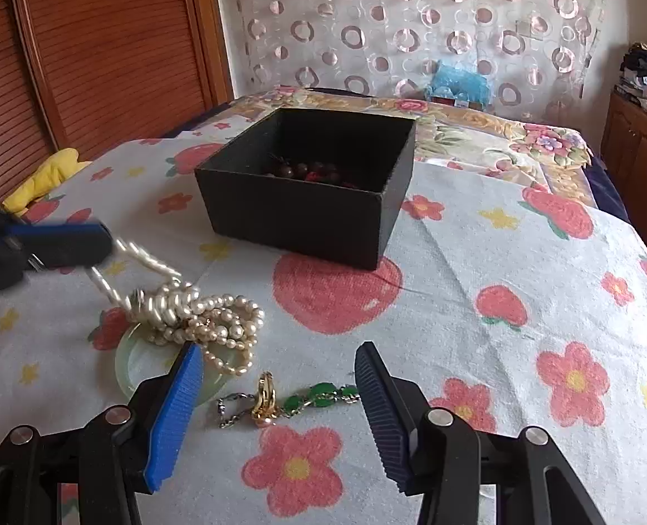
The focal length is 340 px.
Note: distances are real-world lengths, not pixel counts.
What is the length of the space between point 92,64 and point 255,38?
148.7 cm

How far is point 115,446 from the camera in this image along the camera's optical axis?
0.194 ft

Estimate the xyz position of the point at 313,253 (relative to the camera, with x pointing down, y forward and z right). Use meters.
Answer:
(-0.006, 0.223, -0.006)

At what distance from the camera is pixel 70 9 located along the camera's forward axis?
55.8 centimetres

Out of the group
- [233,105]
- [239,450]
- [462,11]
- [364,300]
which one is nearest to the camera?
[239,450]

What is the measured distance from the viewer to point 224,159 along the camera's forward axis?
9.39 inches

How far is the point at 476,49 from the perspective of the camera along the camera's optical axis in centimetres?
153.7

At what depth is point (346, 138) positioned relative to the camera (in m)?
0.285

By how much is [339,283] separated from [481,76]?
200.0 cm

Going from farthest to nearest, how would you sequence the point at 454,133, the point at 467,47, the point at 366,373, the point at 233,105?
1. the point at 467,47
2. the point at 233,105
3. the point at 454,133
4. the point at 366,373

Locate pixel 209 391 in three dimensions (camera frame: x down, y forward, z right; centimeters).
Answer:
(6.5, 15.6, -5.5)

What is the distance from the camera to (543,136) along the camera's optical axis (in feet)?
3.384

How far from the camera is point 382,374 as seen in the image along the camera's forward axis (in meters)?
0.099

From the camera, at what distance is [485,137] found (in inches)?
41.30

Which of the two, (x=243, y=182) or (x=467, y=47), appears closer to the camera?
(x=243, y=182)

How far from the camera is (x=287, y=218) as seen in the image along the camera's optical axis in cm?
21.1

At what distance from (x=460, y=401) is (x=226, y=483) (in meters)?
0.114

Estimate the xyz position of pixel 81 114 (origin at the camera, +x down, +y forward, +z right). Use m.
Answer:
(-0.437, 0.739, -0.683)

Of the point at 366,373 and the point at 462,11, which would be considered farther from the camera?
the point at 462,11

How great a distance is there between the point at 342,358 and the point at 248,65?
2.378 metres

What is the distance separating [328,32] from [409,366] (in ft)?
6.996

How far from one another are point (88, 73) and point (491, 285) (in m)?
1.093

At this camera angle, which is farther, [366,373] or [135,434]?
[366,373]
